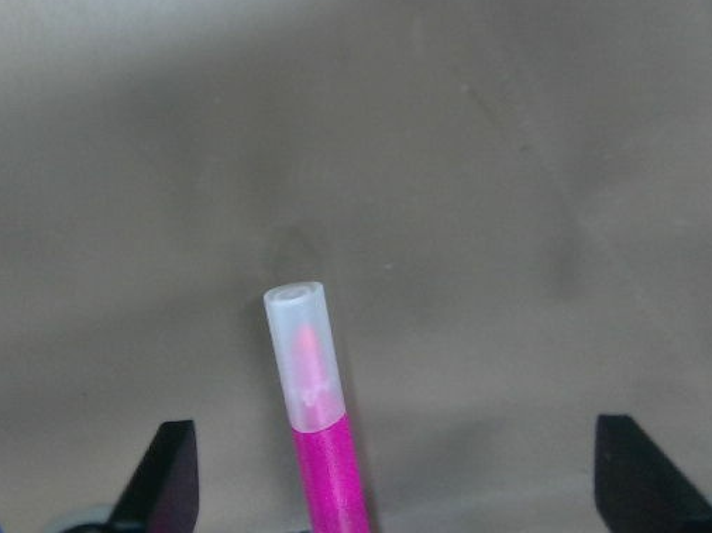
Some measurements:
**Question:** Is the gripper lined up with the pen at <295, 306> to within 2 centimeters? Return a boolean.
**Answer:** false

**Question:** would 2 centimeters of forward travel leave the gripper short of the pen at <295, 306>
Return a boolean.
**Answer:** false

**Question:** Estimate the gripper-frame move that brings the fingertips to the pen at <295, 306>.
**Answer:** 2.4 centimeters to the left, 2.9 centimeters up, 0.8 centimeters forward

